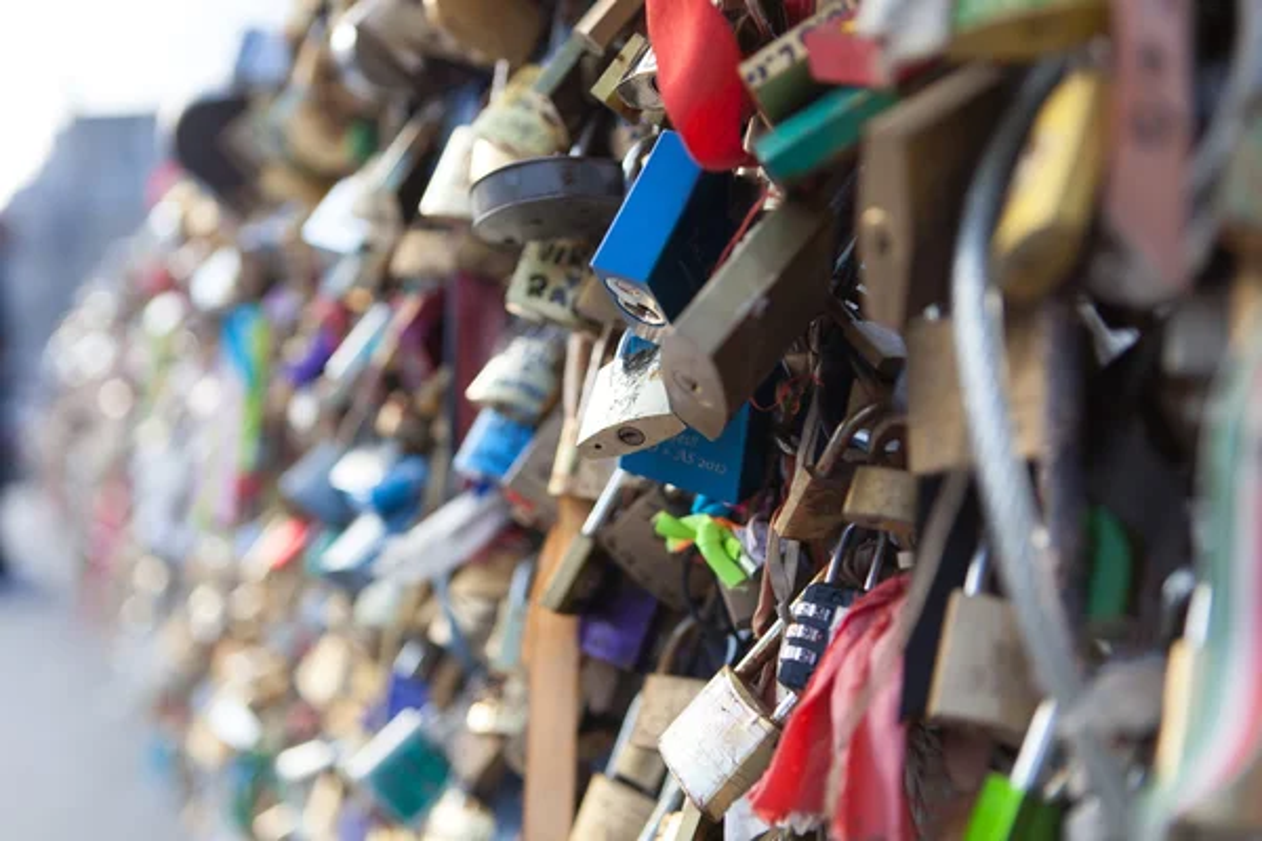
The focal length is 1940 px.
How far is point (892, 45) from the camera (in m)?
0.416
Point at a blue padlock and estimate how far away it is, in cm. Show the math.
Location: (669, 234)
Opposite edges: (627, 320), (701, 169)
Span in pixels = √((701 − 627)² + (320 − 169)²) = 168 px
True span ≈ 4.6 cm
Depth = focal length × true span ÷ span in pixels = 1940 × 4.6 ÷ 168 = 53.1 cm
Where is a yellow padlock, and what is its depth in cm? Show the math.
Location: (1054, 190)
Opposite edges: (1019, 299), (1092, 70)
Span in pixels = √((1092 − 1019)² + (299 − 70)²) = 240 px
True span ≈ 5.0 cm
Depth = focal length × true span ÷ span in pixels = 1940 × 5.0 ÷ 240 = 40.4 cm
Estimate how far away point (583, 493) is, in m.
0.667
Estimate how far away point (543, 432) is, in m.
0.698
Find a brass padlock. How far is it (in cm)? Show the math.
Location: (920, 190)
Opposite edges: (878, 322), (960, 70)
Span in pixels = √((960 − 878)² + (322 − 70)²) = 265 px
True span ≈ 5.9 cm
Depth = focal length × true span ÷ span in pixels = 1940 × 5.9 ÷ 265 = 43.2 cm
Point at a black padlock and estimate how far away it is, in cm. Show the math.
Location: (823, 612)
Opposite edges: (783, 684), (867, 532)
Span in pixels = √((867 − 783)² + (684 − 532)²) = 174 px
True span ≈ 4.6 cm
Depth = focal length × true span ÷ span in pixels = 1940 × 4.6 ÷ 174 = 51.3 cm
